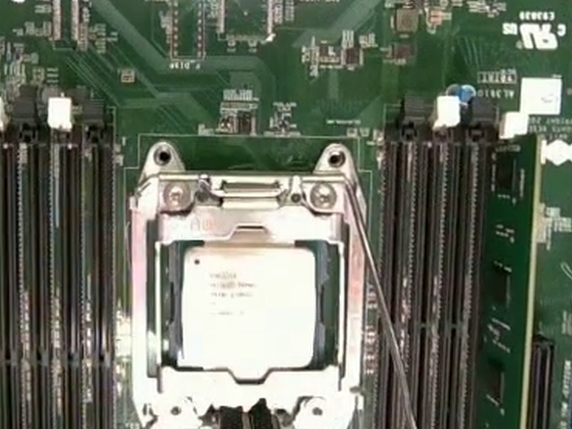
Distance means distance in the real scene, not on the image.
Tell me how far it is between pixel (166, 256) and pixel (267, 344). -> 4.3 centimeters
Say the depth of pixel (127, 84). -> 19.2 centimeters
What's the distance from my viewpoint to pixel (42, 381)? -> 19.3 centimeters
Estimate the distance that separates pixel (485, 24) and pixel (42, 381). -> 18.5 centimeters
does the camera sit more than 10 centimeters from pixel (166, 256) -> yep
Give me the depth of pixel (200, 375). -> 19.5 centimeters
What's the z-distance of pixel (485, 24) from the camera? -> 20.6 centimeters
